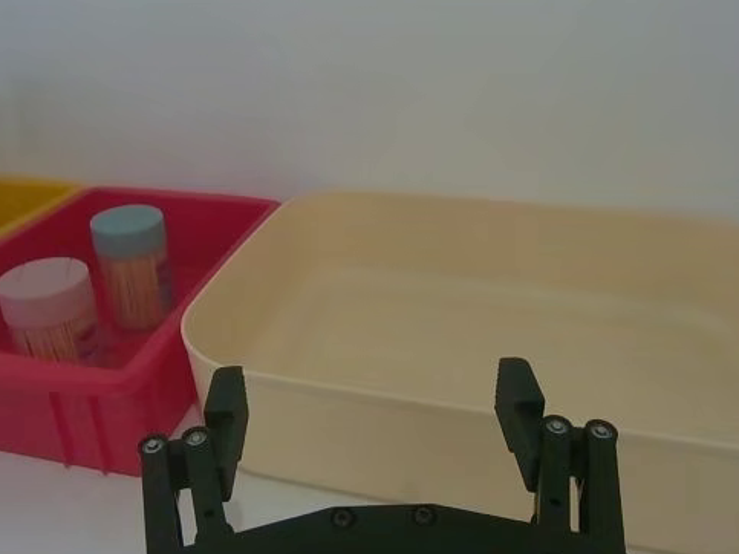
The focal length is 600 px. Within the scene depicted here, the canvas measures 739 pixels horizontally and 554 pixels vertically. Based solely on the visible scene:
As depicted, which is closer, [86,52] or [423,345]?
[423,345]

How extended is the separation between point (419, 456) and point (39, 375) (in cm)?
19.1

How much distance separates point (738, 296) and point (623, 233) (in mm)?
90

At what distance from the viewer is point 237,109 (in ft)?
1.677

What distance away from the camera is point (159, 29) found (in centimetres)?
49.2

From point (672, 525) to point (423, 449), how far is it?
0.119 m

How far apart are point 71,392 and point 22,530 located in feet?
0.248

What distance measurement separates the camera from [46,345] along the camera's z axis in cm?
34.6

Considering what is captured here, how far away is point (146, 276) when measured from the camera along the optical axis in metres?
0.418

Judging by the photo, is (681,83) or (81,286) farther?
(681,83)

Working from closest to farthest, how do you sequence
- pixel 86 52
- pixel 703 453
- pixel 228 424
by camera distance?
pixel 228 424, pixel 703 453, pixel 86 52

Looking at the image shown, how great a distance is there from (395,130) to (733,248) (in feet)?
0.877

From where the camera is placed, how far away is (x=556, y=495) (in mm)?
133

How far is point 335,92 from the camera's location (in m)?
0.483

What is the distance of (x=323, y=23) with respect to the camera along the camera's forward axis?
45.8 cm

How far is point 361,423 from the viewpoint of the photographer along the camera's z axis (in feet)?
0.920

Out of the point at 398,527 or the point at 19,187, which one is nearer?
the point at 398,527

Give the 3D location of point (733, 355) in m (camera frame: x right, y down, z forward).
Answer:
(0.248, 0.053, 0.421)

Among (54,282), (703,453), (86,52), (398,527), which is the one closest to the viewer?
(398,527)

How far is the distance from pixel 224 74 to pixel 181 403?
0.937 ft

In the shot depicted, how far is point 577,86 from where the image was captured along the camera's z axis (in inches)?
17.15

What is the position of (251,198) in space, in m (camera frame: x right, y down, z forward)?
(-0.102, -0.068, 0.514)

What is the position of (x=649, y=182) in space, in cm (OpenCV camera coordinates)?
(21.0, -7.1, 45.4)
